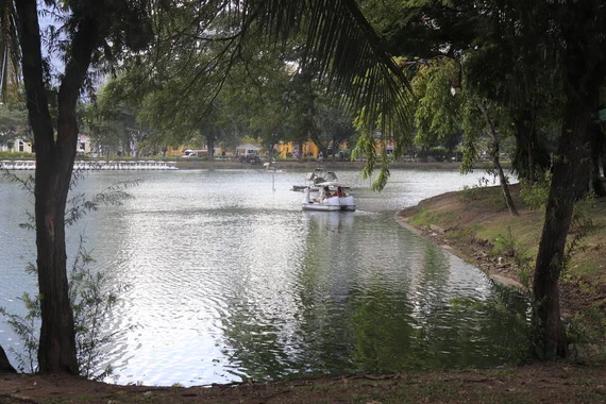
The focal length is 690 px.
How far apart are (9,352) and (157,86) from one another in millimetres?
4123

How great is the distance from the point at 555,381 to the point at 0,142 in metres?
75.0

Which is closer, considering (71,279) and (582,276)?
(71,279)

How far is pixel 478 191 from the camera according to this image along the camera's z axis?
79.2 feet

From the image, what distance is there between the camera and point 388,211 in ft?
96.7

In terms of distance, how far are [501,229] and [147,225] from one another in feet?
38.1

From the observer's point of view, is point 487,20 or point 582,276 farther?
point 582,276

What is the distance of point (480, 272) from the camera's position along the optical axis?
47.7 ft

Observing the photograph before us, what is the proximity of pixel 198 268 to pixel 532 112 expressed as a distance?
928 cm

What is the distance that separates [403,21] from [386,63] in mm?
10896

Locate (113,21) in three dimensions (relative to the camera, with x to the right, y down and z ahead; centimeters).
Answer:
(-156, -148, 566)

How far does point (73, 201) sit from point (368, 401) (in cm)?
418

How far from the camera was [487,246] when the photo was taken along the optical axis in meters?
17.4

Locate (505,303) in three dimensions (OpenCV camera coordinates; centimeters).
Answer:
(211, 106, 720)

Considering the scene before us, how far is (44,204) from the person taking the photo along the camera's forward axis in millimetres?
6380

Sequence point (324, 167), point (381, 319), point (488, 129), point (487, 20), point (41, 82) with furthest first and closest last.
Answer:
1. point (324, 167)
2. point (488, 129)
3. point (381, 319)
4. point (487, 20)
5. point (41, 82)

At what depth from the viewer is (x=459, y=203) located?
23.7m

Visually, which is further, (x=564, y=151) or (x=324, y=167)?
(x=324, y=167)

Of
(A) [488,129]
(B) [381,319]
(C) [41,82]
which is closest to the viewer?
(C) [41,82]

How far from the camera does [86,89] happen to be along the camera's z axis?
6.65 meters

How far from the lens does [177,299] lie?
39.0ft

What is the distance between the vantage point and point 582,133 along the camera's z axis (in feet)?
22.7

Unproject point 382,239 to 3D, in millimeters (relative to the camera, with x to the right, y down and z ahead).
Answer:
(2311, 1102, 20203)
